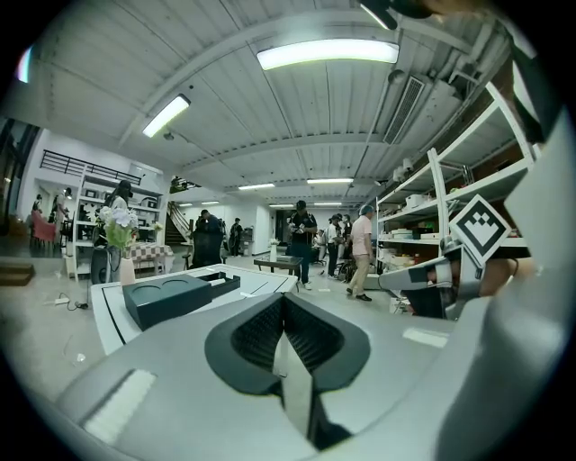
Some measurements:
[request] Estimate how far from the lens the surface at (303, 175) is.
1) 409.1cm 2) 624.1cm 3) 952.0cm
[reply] 1)
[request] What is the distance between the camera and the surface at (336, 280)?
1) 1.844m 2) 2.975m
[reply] 2)
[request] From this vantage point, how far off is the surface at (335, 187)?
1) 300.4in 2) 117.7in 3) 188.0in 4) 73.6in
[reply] 3)
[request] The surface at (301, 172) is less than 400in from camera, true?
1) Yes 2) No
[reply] 1)
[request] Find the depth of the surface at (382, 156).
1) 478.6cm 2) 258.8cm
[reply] 2)
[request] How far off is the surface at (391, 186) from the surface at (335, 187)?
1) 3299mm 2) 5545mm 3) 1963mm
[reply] 3)
